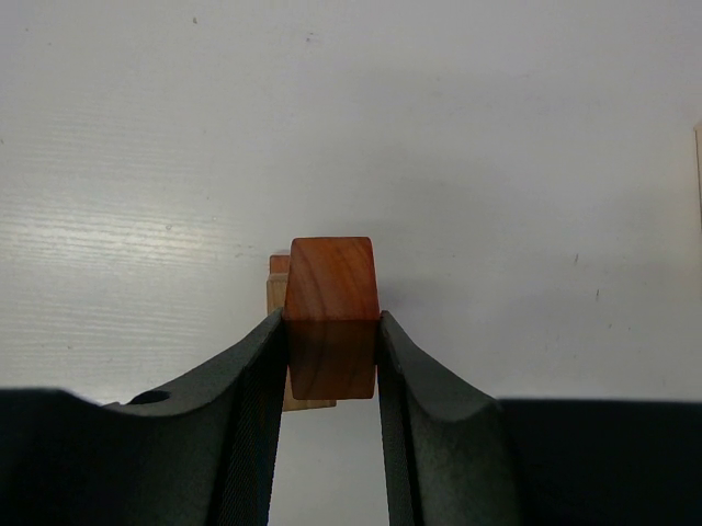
* **farther of point (191, 267) and point (224, 475):** point (191, 267)
* **distance from camera to point (314, 455) (inches):** 12.3
* **range to point (206, 127) (inches):** 12.1
* **camera range to point (376, 152) (inches):** 13.0
* **point (431, 94) camera depth (inches):** 13.4
* **measured distance point (431, 94) to point (191, 267) (inches):** 8.9
